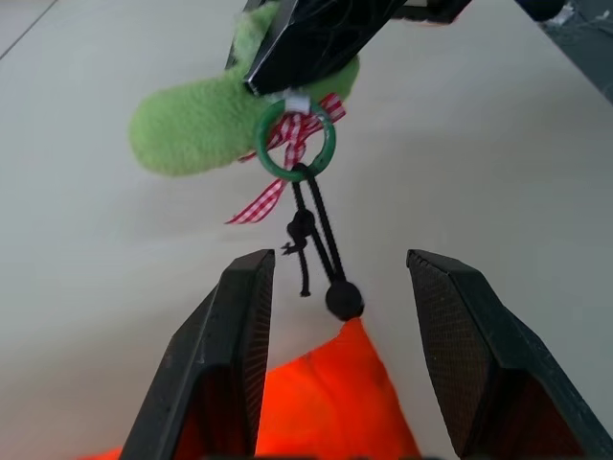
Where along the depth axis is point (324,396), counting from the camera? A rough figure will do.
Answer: 4 in
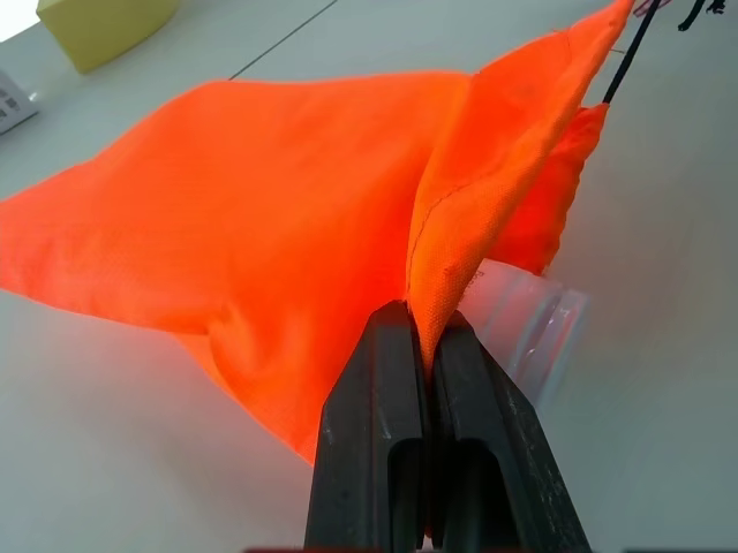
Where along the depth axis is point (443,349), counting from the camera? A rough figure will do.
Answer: 3 in
